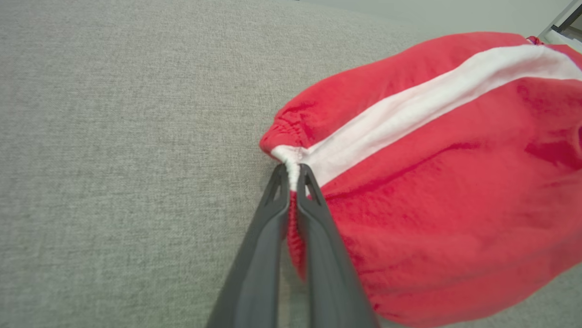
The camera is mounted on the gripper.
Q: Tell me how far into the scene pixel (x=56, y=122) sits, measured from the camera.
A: ~4.6 in
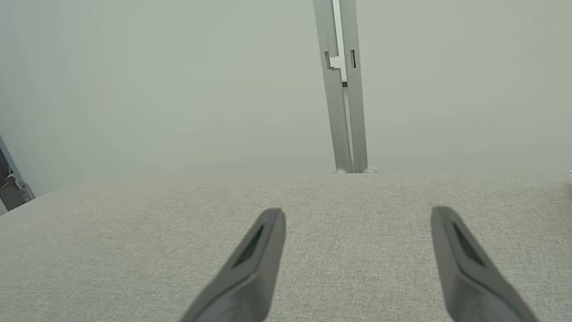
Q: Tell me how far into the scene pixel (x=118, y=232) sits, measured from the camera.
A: ~18.1 in
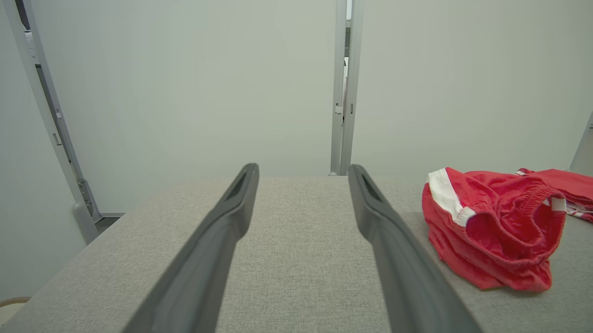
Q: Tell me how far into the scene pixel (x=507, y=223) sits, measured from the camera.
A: ~10.5 in
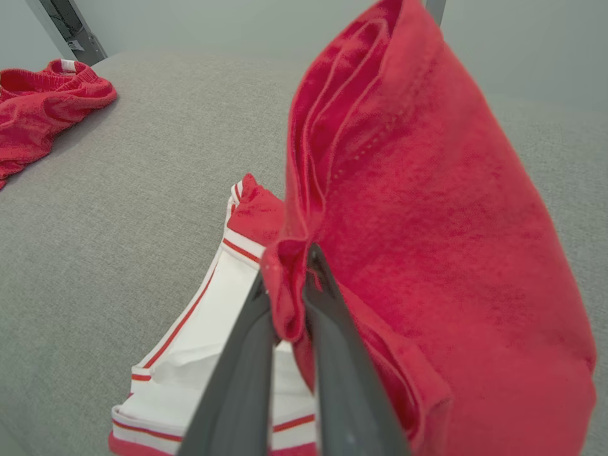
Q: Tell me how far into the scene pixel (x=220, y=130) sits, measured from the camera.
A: ~13.3 in
